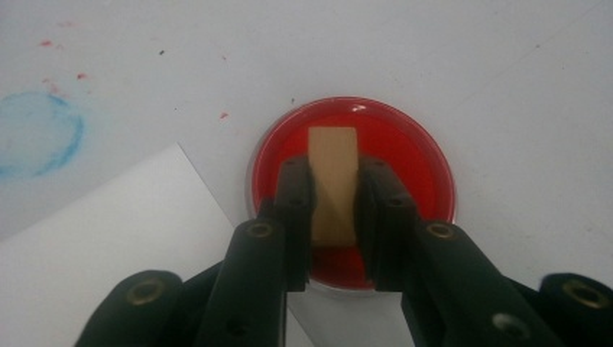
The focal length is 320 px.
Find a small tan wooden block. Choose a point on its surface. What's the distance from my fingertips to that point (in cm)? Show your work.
Where the fingertips would meet: at (330, 191), depth ≈ 11.2 cm
Small tan wooden block: at (333, 140), depth ≈ 9.7 cm
Ahead = object depth − fingertip depth = 9.7 − 11.2 = -1.5 cm
Right of the fingertips ≈ 0.0 cm
Down from the fingertips ≈ -1.6 cm
Distance = √(ahead² + right² + down²) = √((-1.5)² + 0.0² + (-1.6)²) = 2.2 cm
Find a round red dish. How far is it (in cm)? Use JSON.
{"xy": [395, 140], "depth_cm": 12.7}
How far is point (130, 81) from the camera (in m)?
0.15
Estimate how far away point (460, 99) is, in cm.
15.4
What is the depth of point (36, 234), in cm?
11.9
